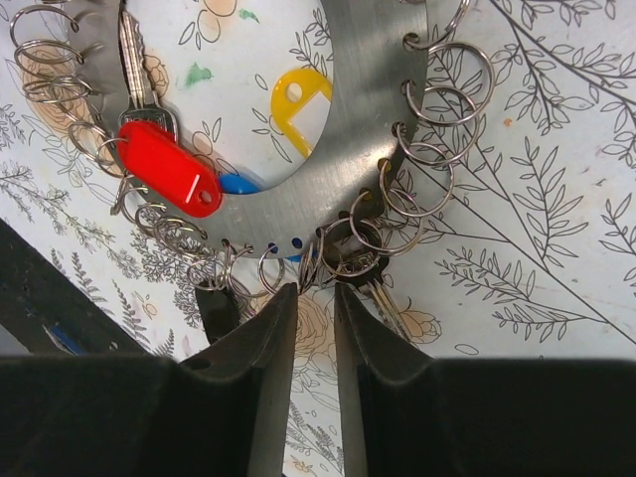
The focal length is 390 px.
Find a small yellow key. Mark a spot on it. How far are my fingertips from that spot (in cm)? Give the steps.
Where the fingertips would meet: pixel (314, 293), depth ~ 14.9 cm
Small yellow key: pixel (298, 104), depth ~ 12.8 cm
Forward = object depth - fingertip depth = 12.8 - 14.9 = -2.1 cm
Right of the fingertips ~ -0.5 cm
Down from the fingertips ~ -6.4 cm
Straight-line distance = sqrt(forward**2 + right**2 + down**2) = sqrt((-2.1)**2 + (-0.5)**2 + (-6.4)**2) = 6.8 cm
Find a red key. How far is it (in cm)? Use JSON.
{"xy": [164, 169], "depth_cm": 15.1}
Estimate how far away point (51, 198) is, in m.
0.21
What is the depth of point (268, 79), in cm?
12.9
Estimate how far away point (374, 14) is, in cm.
10.7
